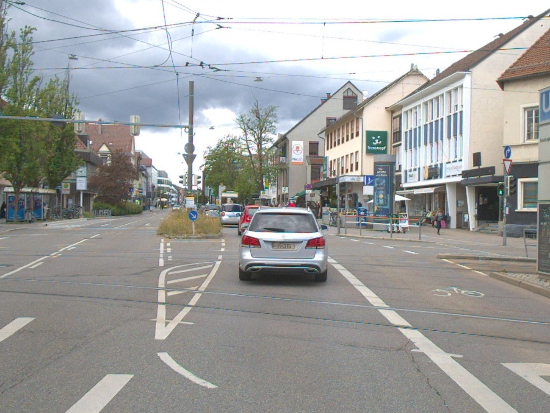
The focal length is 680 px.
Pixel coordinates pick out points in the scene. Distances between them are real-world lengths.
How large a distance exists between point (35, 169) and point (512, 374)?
164 feet

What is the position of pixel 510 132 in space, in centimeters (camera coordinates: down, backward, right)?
(-407, -3921, 1370)

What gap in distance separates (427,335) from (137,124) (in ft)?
102

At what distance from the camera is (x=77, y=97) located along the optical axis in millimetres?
65439

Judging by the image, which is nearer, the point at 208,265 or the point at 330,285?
the point at 330,285

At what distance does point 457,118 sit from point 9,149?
29230 mm

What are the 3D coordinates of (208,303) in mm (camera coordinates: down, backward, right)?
(1520, -11350, -1104)

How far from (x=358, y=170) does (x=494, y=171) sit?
1940 centimetres

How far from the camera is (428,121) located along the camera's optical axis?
172 feet

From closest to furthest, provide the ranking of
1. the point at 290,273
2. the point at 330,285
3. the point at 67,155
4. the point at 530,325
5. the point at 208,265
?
the point at 530,325
the point at 290,273
the point at 330,285
the point at 208,265
the point at 67,155

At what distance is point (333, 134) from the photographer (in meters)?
75.5

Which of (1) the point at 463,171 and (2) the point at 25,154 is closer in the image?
(1) the point at 463,171

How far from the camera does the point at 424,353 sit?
7.39 m

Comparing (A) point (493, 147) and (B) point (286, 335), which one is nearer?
(B) point (286, 335)

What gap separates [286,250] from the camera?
42.5 ft

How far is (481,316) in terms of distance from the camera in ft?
33.0

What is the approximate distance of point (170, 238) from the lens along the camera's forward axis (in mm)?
29322

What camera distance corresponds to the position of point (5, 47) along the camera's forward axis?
148 feet

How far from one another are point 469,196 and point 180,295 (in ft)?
118

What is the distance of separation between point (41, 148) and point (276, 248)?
43.3m

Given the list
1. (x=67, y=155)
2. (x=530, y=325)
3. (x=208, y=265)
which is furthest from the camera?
(x=67, y=155)

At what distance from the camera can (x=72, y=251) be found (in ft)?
75.3

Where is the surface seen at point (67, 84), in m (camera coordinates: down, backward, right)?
(-10.74, -64.00, -19.15)
